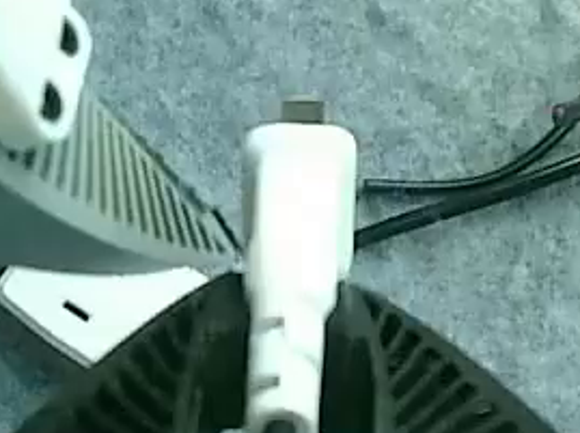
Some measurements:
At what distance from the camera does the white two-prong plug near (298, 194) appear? 0.127 m
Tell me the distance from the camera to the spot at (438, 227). 0.239 m
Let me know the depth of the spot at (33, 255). 0.132 m
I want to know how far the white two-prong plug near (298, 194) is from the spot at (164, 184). 0.034 m
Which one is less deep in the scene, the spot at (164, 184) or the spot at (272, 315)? the spot at (272, 315)
